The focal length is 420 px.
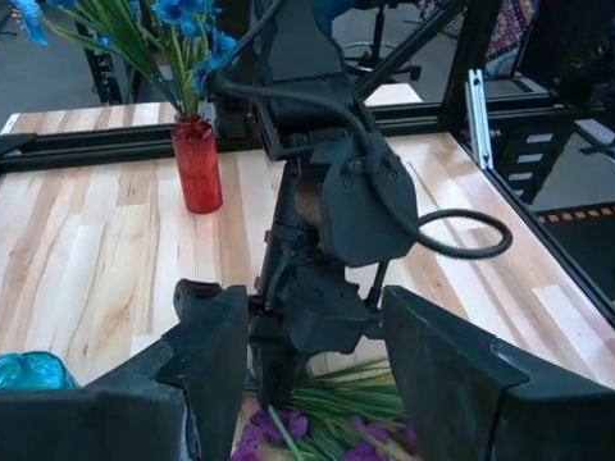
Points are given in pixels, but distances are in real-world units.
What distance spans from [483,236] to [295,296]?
35.5 cm

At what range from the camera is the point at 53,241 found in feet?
1.639

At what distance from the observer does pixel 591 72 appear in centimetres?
71.8

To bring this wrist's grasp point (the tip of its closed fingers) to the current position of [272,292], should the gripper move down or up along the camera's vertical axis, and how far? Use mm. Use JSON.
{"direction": "down", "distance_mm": 25}

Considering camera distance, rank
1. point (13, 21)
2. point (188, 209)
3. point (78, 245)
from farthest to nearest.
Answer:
1. point (13, 21)
2. point (188, 209)
3. point (78, 245)

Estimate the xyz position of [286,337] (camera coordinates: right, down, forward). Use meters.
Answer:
(-0.017, 0.082, 0.315)

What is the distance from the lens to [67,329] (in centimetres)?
41.2

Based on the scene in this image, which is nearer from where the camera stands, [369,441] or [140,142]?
[369,441]

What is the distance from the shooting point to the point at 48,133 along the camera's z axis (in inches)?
25.65

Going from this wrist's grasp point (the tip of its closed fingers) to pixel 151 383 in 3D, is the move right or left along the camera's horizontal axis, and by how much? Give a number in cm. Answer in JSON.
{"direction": "left", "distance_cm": 2.4}

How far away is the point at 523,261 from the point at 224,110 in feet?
1.483

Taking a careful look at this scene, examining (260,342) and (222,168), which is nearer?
(260,342)

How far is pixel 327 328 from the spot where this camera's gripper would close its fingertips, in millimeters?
159

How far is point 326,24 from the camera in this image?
0.961ft

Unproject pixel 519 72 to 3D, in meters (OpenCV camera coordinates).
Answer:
(1.331, -0.997, 2.711)

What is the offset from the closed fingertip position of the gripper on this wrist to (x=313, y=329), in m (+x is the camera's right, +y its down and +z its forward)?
(0.001, 0.042, 0.152)

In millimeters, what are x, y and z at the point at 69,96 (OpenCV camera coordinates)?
(-1462, -824, 2443)

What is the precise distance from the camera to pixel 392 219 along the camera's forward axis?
239mm

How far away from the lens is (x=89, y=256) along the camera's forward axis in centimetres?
48.5

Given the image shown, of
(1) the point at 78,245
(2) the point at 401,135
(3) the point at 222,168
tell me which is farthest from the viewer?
(2) the point at 401,135

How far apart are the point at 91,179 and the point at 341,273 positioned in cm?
46.2

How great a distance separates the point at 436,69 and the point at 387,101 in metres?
2.326

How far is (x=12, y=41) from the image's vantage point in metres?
3.011

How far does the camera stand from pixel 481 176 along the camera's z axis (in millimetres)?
637

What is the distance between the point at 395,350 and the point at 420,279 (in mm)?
405

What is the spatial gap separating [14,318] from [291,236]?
1.101 feet

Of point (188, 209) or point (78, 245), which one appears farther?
point (188, 209)
